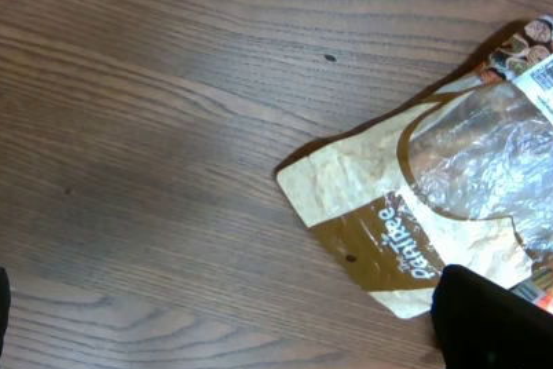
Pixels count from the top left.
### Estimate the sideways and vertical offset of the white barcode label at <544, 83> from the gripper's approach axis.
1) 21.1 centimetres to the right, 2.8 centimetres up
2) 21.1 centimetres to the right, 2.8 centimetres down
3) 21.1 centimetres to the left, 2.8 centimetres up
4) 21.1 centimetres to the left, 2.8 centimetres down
2) 21.1 centimetres to the right, 2.8 centimetres down

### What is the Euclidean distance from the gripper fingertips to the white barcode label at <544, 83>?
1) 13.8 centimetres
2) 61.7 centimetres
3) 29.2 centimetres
3) 29.2 centimetres

